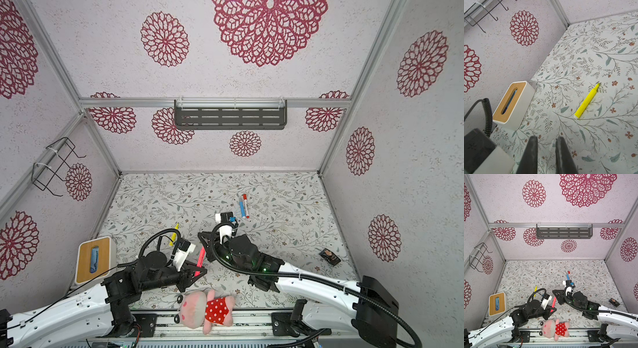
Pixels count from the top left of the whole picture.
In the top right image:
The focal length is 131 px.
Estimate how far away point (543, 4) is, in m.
0.747
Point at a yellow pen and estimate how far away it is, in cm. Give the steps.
Pixel: (587, 101)
Opposite edges: (575, 118), (599, 83)
Apparent span = √((599 - 575)² + (118 - 83)²) = 42 px
Physical span ≈ 12.3 cm
Depth = focal length × physical span / apparent span = 131 × 12.3 / 42 = 38.4 cm
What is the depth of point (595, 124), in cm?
33.7
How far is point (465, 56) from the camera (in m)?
0.552
